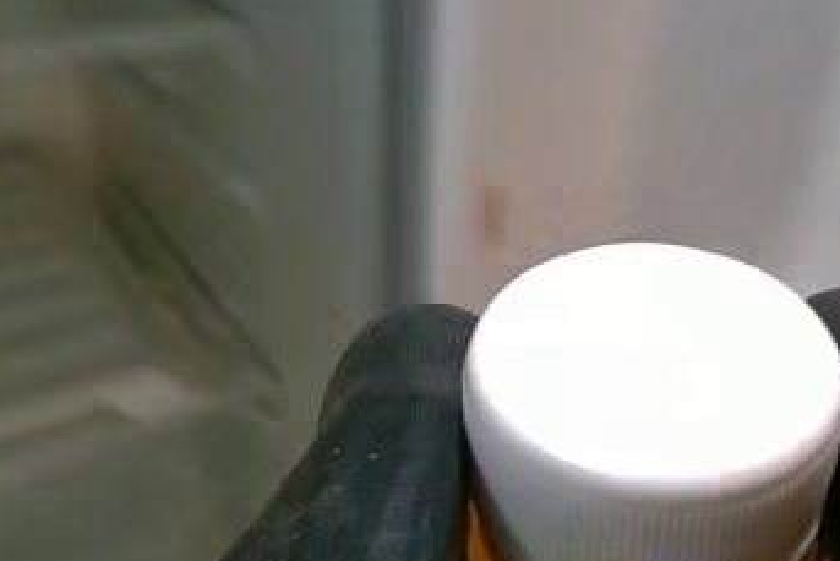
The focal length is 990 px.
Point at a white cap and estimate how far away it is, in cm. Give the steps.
Location: (657, 388)
Opposite edges: (471, 448), (836, 448)
Size in pixels = 836 - 471 = 365 px
True size ≈ 2.5 cm
Depth = focal length · true size / size in pixels = 990 · 2.5 / 365 = 6.8 cm
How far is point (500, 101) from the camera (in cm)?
22.2
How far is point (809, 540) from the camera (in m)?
0.072
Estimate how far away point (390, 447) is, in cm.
6.8
